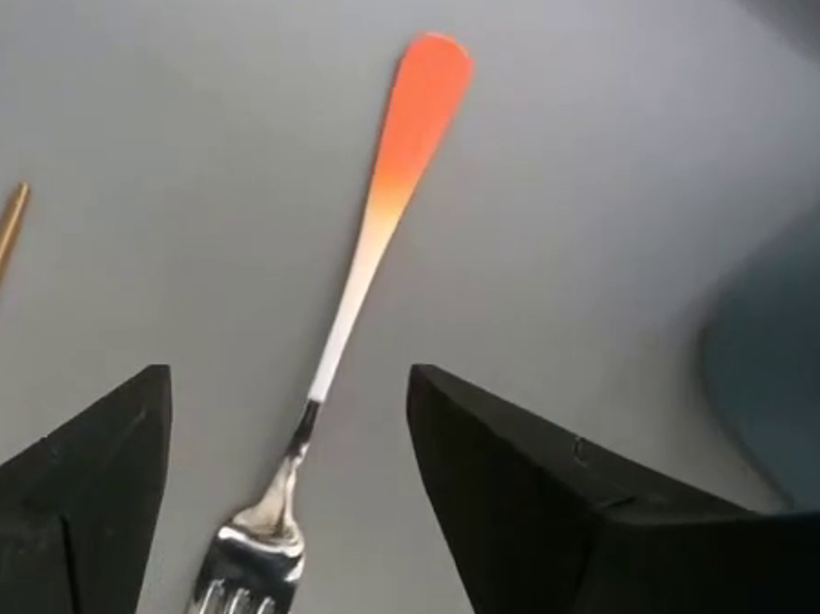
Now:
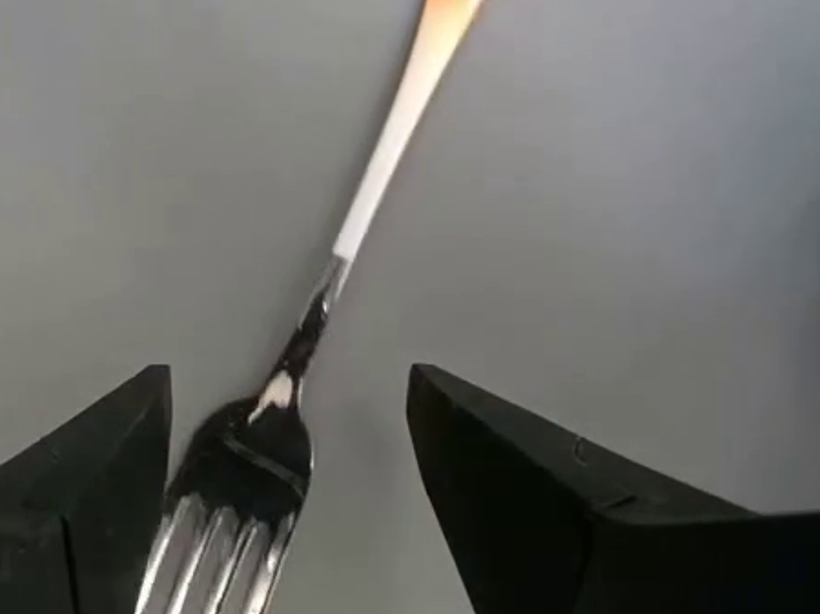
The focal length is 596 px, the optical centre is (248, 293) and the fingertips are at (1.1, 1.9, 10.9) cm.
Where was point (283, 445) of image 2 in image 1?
[280, 536]
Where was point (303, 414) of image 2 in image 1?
[295, 513]
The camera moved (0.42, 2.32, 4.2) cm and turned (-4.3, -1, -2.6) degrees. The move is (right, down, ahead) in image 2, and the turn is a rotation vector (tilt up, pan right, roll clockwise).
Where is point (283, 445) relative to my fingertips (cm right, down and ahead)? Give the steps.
In image 1: (280, 536)
Lens distortion: small
Without the rotation = (280, 536) rotated by (4.3, 1, 2.6) degrees = (280, 487)
Disparity in y = 487 - 445 = 42 px
Pixels from centre = 487 - 293 = 194 px
Depth = (focal length * move down - pixels from centre * move ahead) / disparity = (596 * 2.32 - 194 * 4.2) / 42 = (1382.72 - 814.8) / 42 = 567.92 / 42 = 13.5 cm
Right of the camera = (x - centre x) * depth / focal length = (283 - 248) * 13.5 / 596 = 0.8 cm
Down from the camera = (y - centre y) * depth / focal length = (445 - 293) * 13.5 / 596 = 3.4 cm
Offset = (right, down, depth) - fingertips = (0.8, 3.4, 13.5) - (1.1, 1.9, 10.9) = (-0.3, 1.5, 2.6) cm
Between the fingers? no
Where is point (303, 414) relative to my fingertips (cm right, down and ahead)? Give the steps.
In image 1: (295, 513)
Lens distortion: small
Without the rotation = (295, 513) rotated by (4.3, 1, 2.6) degrees = (295, 466)
Disparity in y = 466 - 414 = 52 px
Pixels from centre = 466 - 293 = 173 px
Depth = (focal length * move down - pixels from centre * move ahead) / disparity = (596 * 2.32 - 173 * 4.2) / 52 = (1382.72 - 726.6) / 52 = 656.12 / 52 = 12.6 cm
Right of the camera = (x - centre x) * depth / focal length = (303 - 248) * 12.6 / 596 = 1.2 cm
Down from the camera = (y - centre y) * depth / focal length = (414 - 293) * 12.6 / 596 = 2.6 cm
Offset = (right, down, depth) - fingertips = (1.2, 2.6, 12.6) - (1.1, 1.9, 10.9) = (0.1, 0.7, 1.7) cm
Between the fingers? maybe
